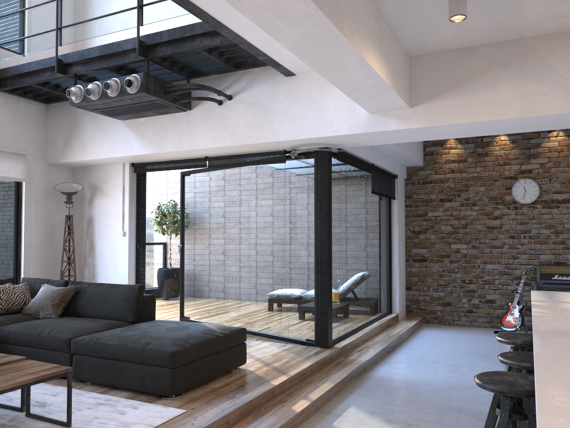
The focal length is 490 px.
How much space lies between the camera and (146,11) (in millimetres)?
4555

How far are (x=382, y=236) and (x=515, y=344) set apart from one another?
3790 millimetres

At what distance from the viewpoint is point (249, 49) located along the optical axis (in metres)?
4.03

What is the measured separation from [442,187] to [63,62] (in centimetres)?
540

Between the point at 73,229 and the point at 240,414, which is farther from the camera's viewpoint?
the point at 73,229

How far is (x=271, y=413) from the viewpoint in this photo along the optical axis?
11.3 ft

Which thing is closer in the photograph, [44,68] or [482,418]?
[482,418]

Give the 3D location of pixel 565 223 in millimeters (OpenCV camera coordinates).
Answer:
(3859, 30, 6797)

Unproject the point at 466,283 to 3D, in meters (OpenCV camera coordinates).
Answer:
(2.70, 0.93, 7.34)

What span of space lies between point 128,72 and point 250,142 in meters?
1.52

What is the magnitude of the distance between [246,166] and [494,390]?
415cm

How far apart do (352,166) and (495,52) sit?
2276 millimetres

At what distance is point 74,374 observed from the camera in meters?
3.80

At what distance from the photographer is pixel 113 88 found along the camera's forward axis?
15.3 ft

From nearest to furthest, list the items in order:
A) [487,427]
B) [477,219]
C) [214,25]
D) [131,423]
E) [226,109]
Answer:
[487,427], [131,423], [214,25], [226,109], [477,219]

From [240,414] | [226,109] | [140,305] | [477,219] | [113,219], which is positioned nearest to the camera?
[240,414]

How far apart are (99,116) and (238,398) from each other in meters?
3.89

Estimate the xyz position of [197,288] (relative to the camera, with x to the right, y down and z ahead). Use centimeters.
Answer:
(-116, 88, 654)

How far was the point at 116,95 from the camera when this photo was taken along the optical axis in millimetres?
4722

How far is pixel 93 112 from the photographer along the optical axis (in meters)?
5.29

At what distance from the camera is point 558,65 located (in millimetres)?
3711

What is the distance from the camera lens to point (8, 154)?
5734mm

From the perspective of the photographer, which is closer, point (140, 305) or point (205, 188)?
point (140, 305)
